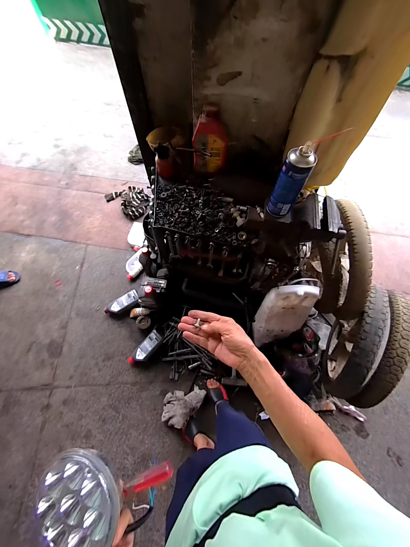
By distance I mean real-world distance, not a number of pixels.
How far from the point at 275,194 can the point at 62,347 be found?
1.408 m

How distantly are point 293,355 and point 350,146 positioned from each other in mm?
976

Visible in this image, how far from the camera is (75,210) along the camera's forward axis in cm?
167.9

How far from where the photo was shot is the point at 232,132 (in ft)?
2.327

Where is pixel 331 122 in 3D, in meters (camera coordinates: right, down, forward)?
(0.309, -0.367, 0.501)

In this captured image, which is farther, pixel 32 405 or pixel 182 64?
pixel 32 405

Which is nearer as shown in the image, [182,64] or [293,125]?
[293,125]

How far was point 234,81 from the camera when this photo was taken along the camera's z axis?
58.6 centimetres

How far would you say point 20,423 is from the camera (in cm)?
105.9

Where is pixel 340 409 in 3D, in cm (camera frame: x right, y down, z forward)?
(76.9, 77.2, 117.2)

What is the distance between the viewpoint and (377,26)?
0.388m

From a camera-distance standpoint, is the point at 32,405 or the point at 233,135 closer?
the point at 233,135

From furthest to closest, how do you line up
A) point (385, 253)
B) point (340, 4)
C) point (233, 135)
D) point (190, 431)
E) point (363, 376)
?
point (385, 253) > point (190, 431) > point (363, 376) > point (233, 135) > point (340, 4)

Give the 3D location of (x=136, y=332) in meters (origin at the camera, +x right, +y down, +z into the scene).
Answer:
(-0.424, 0.365, 1.275)

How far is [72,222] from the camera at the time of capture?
164.2 centimetres

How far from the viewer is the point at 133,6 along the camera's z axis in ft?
2.042

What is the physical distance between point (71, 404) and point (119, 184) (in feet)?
5.514

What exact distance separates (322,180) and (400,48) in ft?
0.865

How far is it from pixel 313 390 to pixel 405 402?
0.610 metres

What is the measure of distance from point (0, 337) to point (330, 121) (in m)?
1.851

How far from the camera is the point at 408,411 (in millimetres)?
1186

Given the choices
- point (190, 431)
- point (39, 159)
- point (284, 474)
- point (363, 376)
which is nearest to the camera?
point (284, 474)

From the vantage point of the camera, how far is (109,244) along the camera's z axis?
156.1 centimetres
